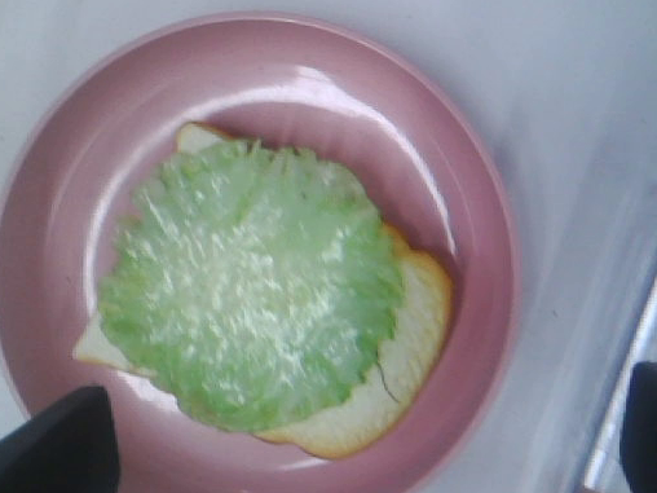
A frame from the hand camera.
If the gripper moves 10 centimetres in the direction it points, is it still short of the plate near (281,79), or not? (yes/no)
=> yes
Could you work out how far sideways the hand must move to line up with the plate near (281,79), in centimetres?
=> 2.7 centimetres to the left
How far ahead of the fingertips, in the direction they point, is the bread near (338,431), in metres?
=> roughly 0.114 metres
